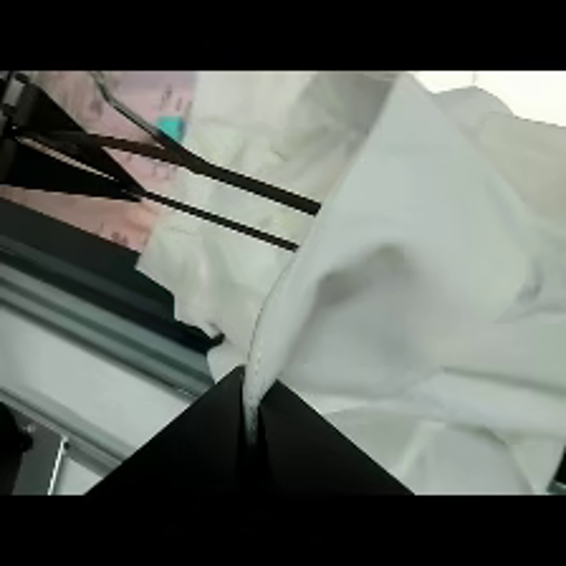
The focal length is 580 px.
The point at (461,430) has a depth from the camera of 16.1 inches.
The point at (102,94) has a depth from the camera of 20.6 inches.
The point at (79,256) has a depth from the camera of 21.9 inches.
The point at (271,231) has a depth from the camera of 18.0 inches.
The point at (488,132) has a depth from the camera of 15.1 inches.
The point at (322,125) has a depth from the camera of 17.1 inches.
